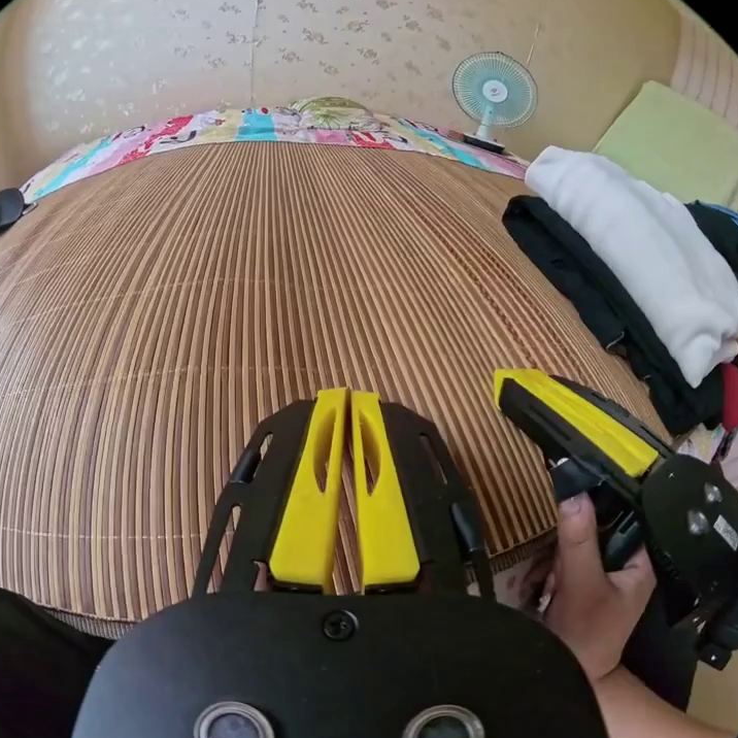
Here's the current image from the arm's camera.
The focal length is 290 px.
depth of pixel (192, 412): 0.127 meters
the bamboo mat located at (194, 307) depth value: 0.168 meters
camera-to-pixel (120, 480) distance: 0.098 meters
